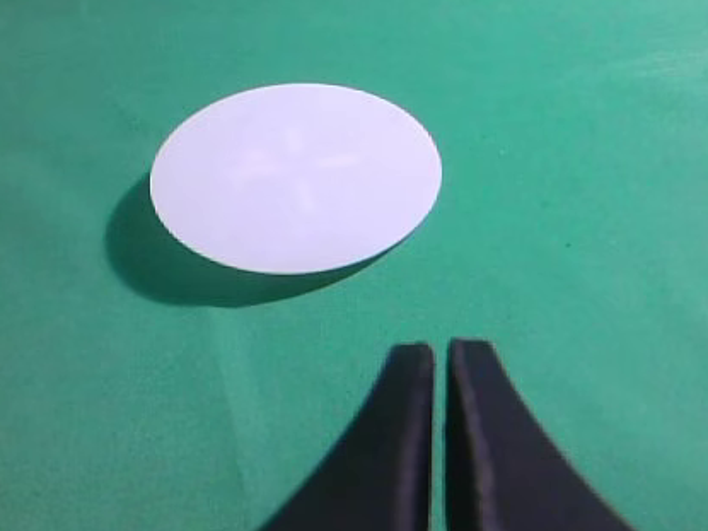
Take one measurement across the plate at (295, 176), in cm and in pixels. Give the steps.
Physical size ≈ 11.7 cm
Edge pixels: (150, 179), (441, 179)
Size in the image = 441 − 150 = 291 px
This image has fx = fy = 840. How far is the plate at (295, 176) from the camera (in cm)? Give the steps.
Depth = focal length × physical size / size in the image = 840 × 11.7 / 291 = 33.8 cm
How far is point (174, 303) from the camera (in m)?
0.31
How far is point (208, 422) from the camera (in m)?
0.27
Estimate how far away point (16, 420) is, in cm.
27.3
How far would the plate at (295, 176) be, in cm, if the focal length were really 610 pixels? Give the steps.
Depth = focal length × physical size / size in the image = 610 × 11.7 / 291 = 24.5 cm
